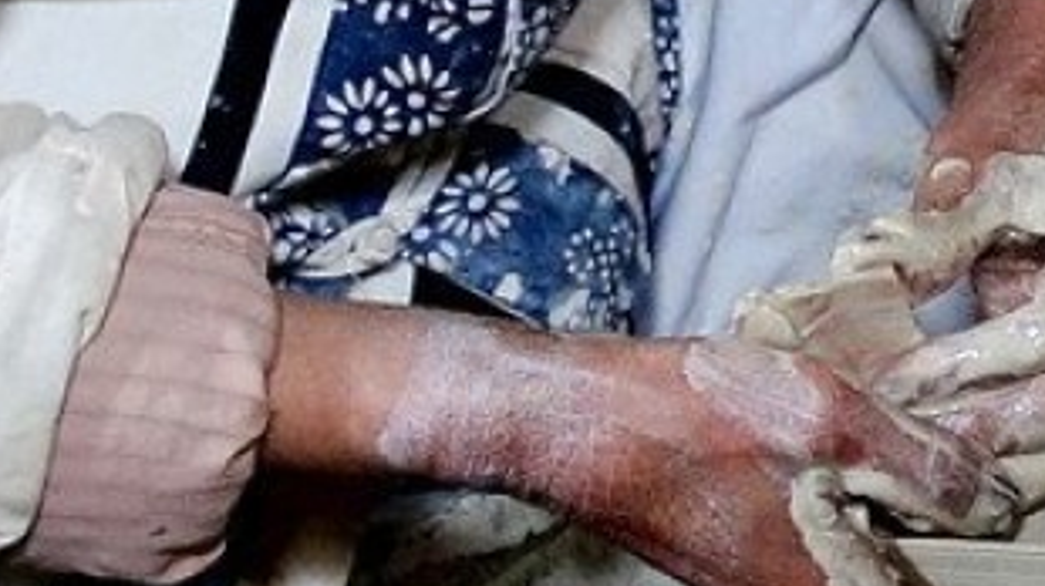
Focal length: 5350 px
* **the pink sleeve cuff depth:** 1.34 m
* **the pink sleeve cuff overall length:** 0.10 m
